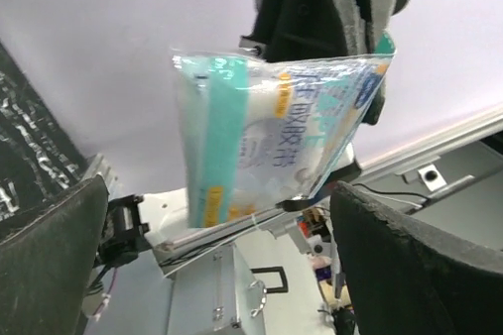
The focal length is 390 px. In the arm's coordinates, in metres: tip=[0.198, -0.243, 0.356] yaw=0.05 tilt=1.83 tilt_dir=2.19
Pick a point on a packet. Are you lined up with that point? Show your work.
Packet: at (267, 137)
Spot straight below the gripper: (215, 187)
Offset right in the picture ≈ -0.014 m (measured parallel to the ground, though from here the point appears right of the landing spot)
Offset up in the picture ≈ -0.014 m (measured parallel to the ground, though from here the point appears above the landing spot)
Picture right, in the arm's axes = (cos(yaw), sin(yaw)) = (cos(0.05), sin(0.05)) = (0.999, 0.050)
Picture up, in the arm's axes = (-sin(yaw), cos(yaw)) = (-0.050, 0.999)
Move = offset right × picture right + offset up × picture up = -0.014 × (0.999, 0.050) + (-0.014) × (-0.050, 0.999) = (-0.013, -0.015) m
Target = tip + move = (0.198, -0.243) + (-0.013, -0.015) = (0.185, -0.258) m
Distance to move = √((-0.013)² + (-0.015)²) = 0.01985 m
Lined up (within 0.02 m)? 0.01985 < 0.02, so yes
